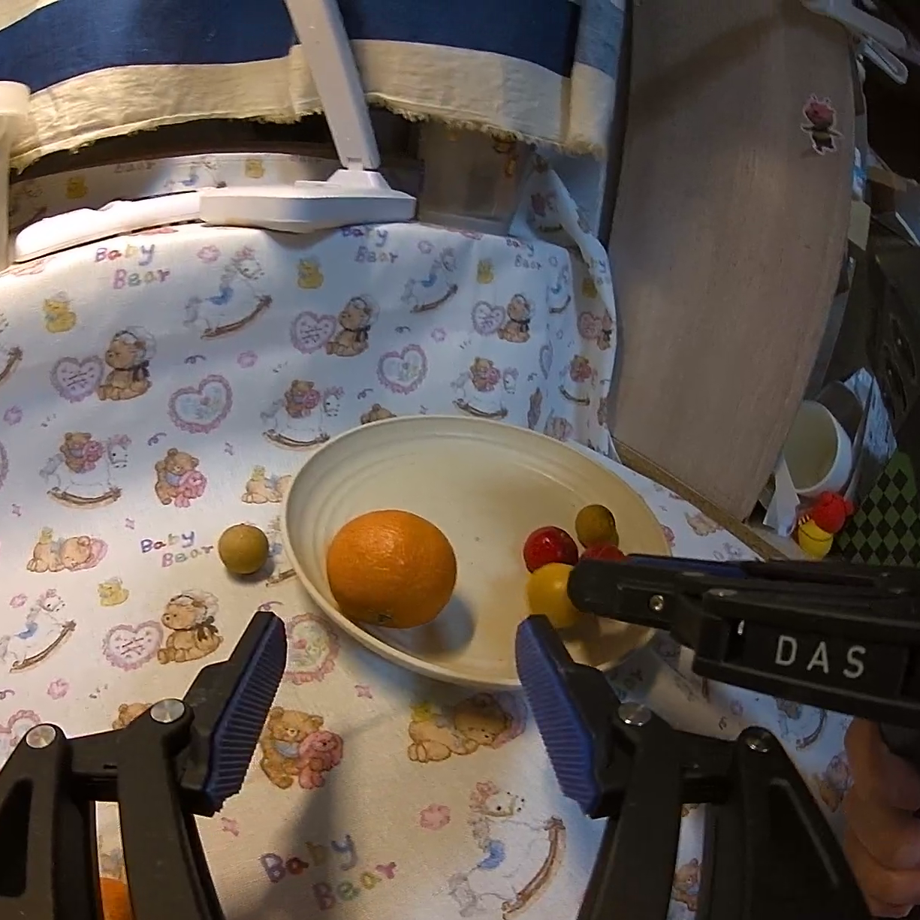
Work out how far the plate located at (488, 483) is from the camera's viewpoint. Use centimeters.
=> Approximately 27 centimeters
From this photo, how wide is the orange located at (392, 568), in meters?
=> Approximately 0.05 meters
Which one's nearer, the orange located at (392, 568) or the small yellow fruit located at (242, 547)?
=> The orange
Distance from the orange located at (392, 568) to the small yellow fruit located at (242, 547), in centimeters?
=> Approximately 8 centimeters
